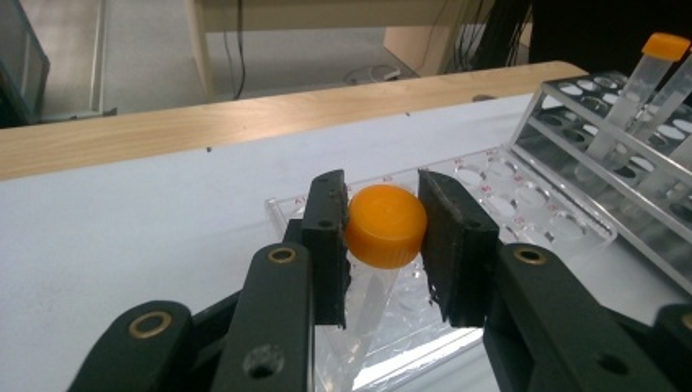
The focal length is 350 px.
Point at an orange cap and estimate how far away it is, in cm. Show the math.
Pixel: (387, 219)
Opposite edges: (350, 217), (421, 235)
Size in the image = √((421 - 350)² + (235 - 217)²) = 73 px
Actual size ≈ 1.8 cm
Distance from the camera = focal length × actual size / size in the image = 350 × 1.8 / 73 = 8.6 cm
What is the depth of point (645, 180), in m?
0.246
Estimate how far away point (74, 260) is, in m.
0.206
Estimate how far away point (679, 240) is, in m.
0.242
